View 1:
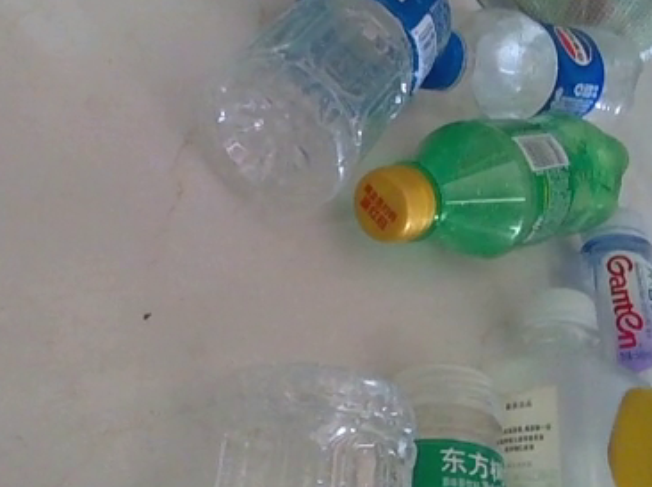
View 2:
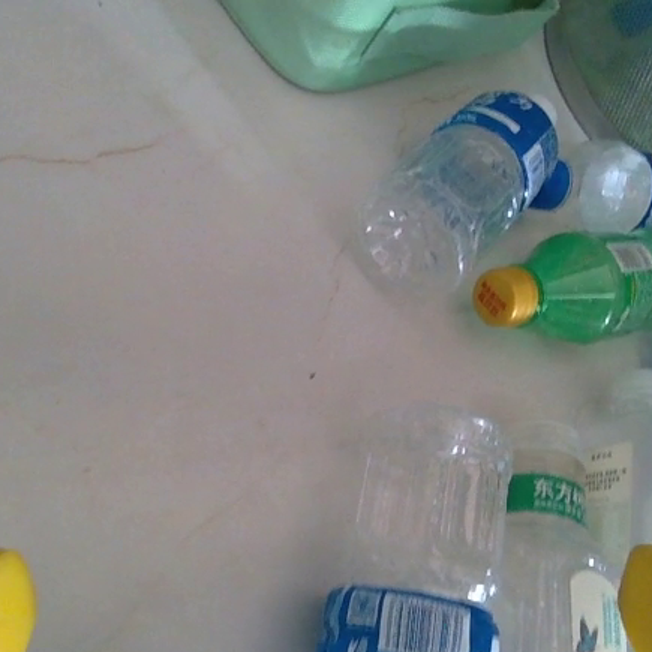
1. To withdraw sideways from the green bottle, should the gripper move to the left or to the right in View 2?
left
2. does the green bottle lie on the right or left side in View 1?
right
